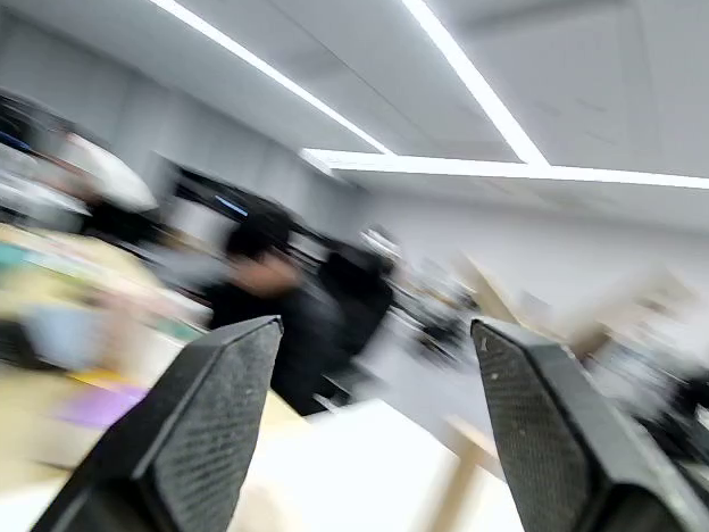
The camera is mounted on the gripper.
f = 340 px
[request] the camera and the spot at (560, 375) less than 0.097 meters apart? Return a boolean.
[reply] True
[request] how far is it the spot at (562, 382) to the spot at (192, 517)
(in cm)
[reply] 7.0
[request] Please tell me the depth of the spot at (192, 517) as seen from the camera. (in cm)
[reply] 5.8
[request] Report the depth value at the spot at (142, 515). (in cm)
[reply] 5.1
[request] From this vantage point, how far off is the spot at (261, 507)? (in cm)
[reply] 41.8
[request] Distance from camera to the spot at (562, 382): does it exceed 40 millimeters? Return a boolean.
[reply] True
